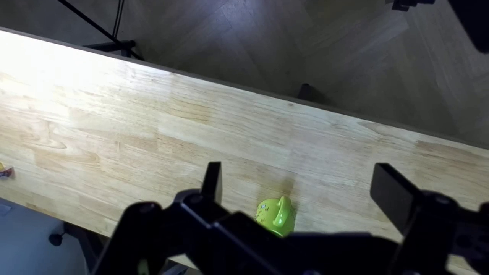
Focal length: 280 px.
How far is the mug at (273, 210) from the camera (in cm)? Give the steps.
Real span ≈ 7.8 cm
Edge pixels: (260, 203), (294, 223)
Apparent span = √((294 - 260)² + (223 - 203)²) = 39 px
Depth = focal length × real span / apparent span = 280 × 7.8 / 39 = 56.0 cm
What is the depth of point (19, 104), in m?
0.677
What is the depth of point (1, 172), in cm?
78.0
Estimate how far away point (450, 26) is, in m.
1.185
